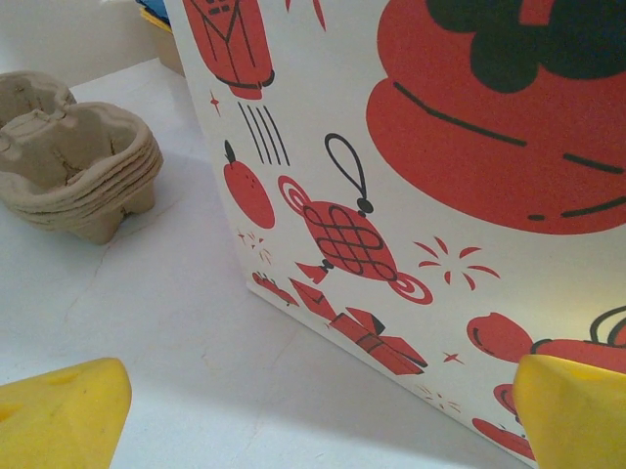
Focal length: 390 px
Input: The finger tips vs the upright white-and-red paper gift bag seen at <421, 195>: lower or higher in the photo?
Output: Lower
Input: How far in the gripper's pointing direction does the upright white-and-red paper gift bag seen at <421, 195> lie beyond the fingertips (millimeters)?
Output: 36 mm
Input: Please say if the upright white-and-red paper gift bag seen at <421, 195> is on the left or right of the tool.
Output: Right
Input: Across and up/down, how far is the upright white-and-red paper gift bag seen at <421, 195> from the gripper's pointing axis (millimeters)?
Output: 29 mm right and 34 mm up
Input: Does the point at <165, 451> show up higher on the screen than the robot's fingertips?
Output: No
